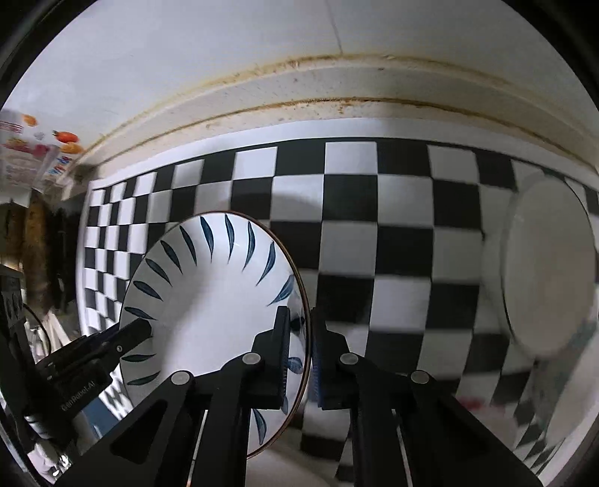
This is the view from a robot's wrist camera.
Q1. Between pixel (171, 106) and pixel (264, 152), what's the distance? (in inches)
A1. Approximately 5.2 inches

Q2. Between pixel (443, 99) and pixel (428, 120), what's the distance? (in inches)
A2. Approximately 1.0 inches

Q3. Between pixel (337, 386) and pixel (467, 113), what's the distance? (in inches)
A3. Approximately 9.1 inches

